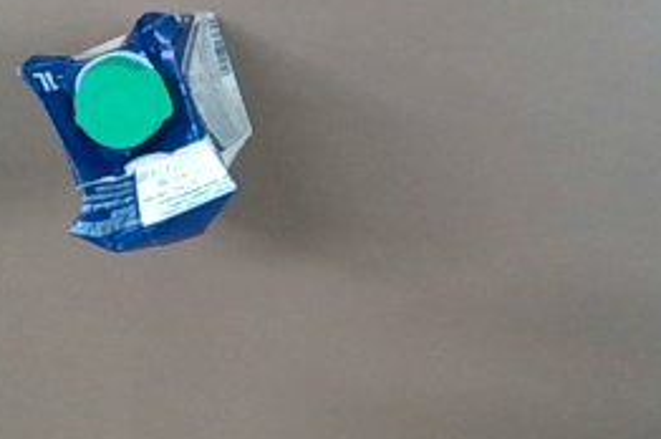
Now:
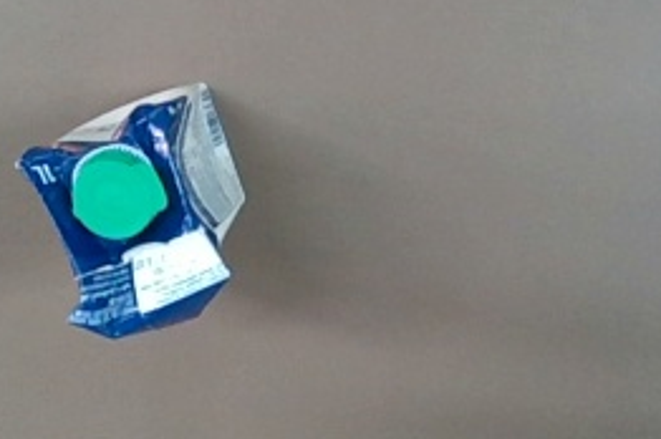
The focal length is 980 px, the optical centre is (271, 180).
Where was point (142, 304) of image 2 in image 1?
[145, 216]
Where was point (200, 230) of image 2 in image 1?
[206, 141]
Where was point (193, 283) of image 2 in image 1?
[197, 195]
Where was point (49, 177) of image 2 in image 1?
[51, 85]
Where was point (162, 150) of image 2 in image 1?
[169, 58]
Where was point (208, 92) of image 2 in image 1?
[215, 20]
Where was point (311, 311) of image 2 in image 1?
[318, 249]
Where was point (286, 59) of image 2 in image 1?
out of view
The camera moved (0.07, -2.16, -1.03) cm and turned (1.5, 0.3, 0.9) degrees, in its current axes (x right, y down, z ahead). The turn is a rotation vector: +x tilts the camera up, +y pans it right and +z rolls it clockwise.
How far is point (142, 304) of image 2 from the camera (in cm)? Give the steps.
In image 1: (145, 216)
Lens distortion: small
Without the rotation = (145, 216) rotated by (-1.5, -0.3, -0.9) degrees = (140, 244)
Disparity in y = 244 - 304 = -60 px
Pixels from centre = 244 - 180 = 64 px
Depth = (focal length × move down - pixels from centre × move ahead) / disparity = (980 × (-2.16) - 64 × (-1.03)) / (-60) = (-2116.8 - (-65.92)) / (-60) = -2050.88 / (-60) = 34.2 cm
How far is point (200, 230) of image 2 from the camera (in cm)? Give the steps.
In image 1: (206, 141)
Lens distortion: small
Without the rotation = (206, 141) rotated by (-1.5, -0.3, -0.9) degrees = (200, 168)
Disparity in y = 168 - 230 = -62 px
Pixels from centre = 168 - 180 = -12 px
Depth = (focal length × move down - pixels from centre × move ahead) / disparity = (980 × (-2.16) - (-12) × (-1.03)) / (-62) = (-2116.8 - 12.36) / (-62) = -2129.16 / (-62) = 34.3 cm
